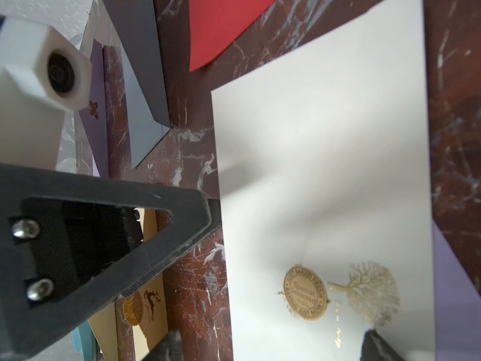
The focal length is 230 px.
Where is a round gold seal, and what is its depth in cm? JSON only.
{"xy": [304, 289], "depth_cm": 11.8}
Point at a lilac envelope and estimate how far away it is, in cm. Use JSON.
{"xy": [475, 357], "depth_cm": 7.4}
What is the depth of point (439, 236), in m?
0.080
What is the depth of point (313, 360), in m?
0.116
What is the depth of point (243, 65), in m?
0.148
